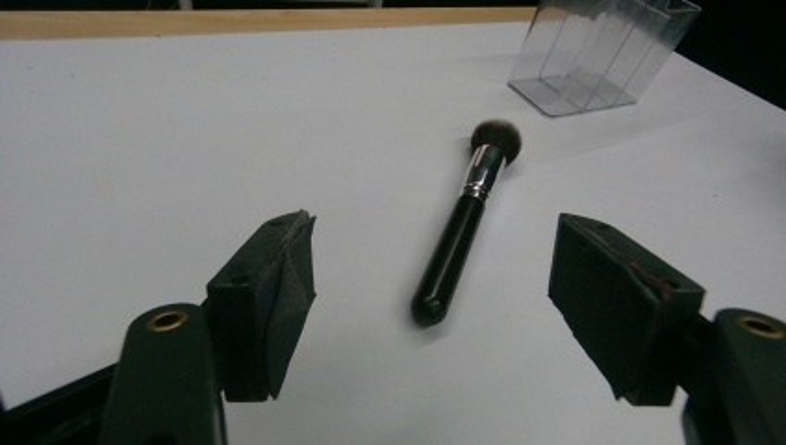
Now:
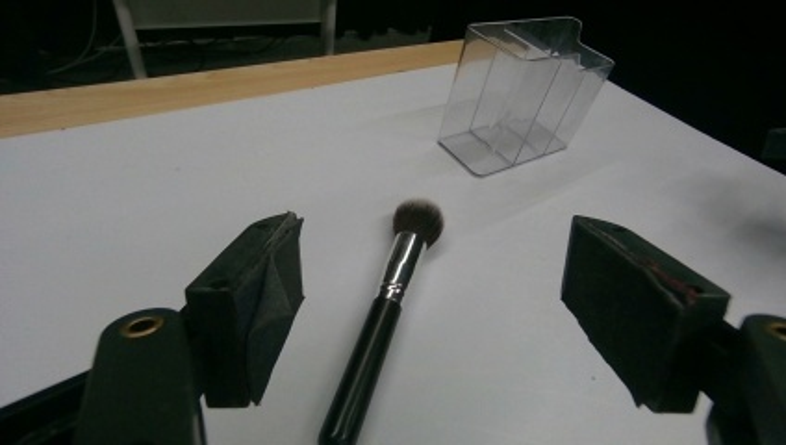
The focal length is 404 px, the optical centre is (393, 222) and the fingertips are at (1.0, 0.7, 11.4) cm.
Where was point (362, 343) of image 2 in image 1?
[451, 232]
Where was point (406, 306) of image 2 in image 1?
[488, 210]
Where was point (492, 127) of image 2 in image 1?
[562, 77]
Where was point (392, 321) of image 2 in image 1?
[477, 216]
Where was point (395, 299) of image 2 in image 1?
[481, 198]
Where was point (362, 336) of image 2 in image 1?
[450, 224]
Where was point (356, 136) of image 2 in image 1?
[429, 71]
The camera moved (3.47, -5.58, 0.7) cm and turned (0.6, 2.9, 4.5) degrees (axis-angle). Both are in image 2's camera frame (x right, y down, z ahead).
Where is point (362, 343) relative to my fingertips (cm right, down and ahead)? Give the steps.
Same point in image 1: (451, 232)
Lens distortion: small
Corrected for the turn = (451, 232) rotated by (-0.6, -2.9, -4.5) degrees = (431, 232)
Disparity in y = 232 − 343 = -111 px
Pixels from centre = 232 − 222 = 10 px
Depth = (focal length × move down − pixels from centre × move ahead) ÷ disparity = (404 × (-5.58) − 10 × 0.7) ÷ (-111) = (-2254.32 − 7) ÷ (-111) = -2261.32 ÷ (-111) = 20.4 cm
Right of the camera = (x − centre x) × depth ÷ focal length = (362 − 393) × 20.4 ÷ 404 = -1.6 cm
Down from the camera = (y − centre y) × depth ÷ focal length = (343 − 222) × 20.4 ÷ 404 = 6.1 cm
Offset = (right, down, depth) − fingertips = (-1.6, 6.1, 20.4) − (1.0, 0.7, 11.4) = (-2.6, 5.4, 9.0) cm
Is that point where the fingertips would close? no
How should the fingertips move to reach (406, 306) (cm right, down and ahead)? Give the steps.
Same point in image 1: (488, 210)
Lens distortion: small
Corrected for the turn = (488, 210) rotated by (-0.6, -2.9, -4.5) degrees = (466, 208)
Disparity in y = 208 − 306 = -98 px
Pixels from centre = 208 − 222 = -14 px
Depth = (focal length × move down − pixels from centre × move ahead) ÷ disparity = (404 × (-5.58) − (-14) × 0.7) ÷ (-98) = (-2254.32 − (-9.8)) ÷ (-98) = -2244.52 ÷ (-98) = 22.9 cm
Right of the camera = (x − centre x) × depth ÷ focal length = (406 − 393) × 22.9 ÷ 404 = 0.7 cm
Down from the camera = (y − centre y) × depth ÷ focal length = (306 − 222) × 22.9 ÷ 404 = 4.8 cm
Offset = (right, down, depth) − fingertips = (0.7, 4.8, 22.9) − (1.0, 0.7, 11.4) = (-0.3, 4.1, 11.5) cm
Is that point where the fingertips would close? no
